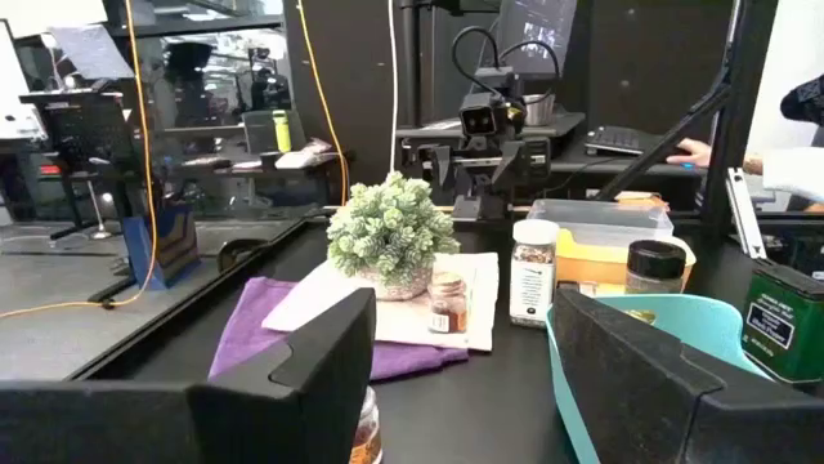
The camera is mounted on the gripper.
Operator: If the image's left-right axis were kept as is, which side of the white-capped spice jar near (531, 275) would the plant be on: right or left?
Robot: left
Operator: Would you be wrong to say the green tin near (782, 339) is in neither the centre nor the left of the picture?
Robot: no
Operator: In an unaltered print of this photo, which half, left or right, should you tell a friend to check for the part of the green tin near (782, 339)?
Robot: right
Operator: Is the plant's pixel column index in the image higher than the white-capped spice jar's?
Robot: no
